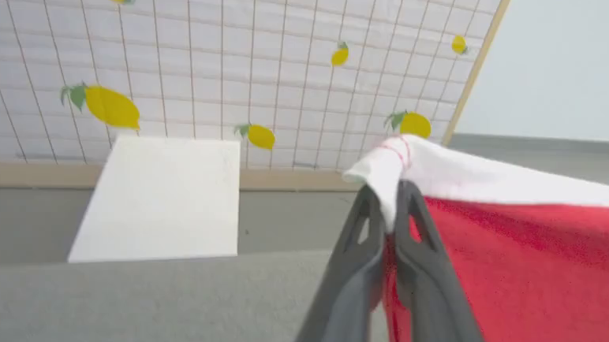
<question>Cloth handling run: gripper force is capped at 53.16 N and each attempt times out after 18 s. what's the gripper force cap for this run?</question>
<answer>The gripper force is capped at 53.16 N.</answer>
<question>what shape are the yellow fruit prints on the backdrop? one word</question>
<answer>oval</answer>
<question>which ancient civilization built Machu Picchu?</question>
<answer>the Inca</answer>
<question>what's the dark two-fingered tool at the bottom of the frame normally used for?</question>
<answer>gripping and picking up objects</answer>
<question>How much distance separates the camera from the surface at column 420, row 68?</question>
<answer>Roughly 68.9 cm from the viewpoint.</answer>
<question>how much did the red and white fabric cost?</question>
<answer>I can't tell what the fabric cost from a photo.</answer>
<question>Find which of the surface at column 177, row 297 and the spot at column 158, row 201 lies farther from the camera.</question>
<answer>The spot at column 158, row 201 is further away.</answer>
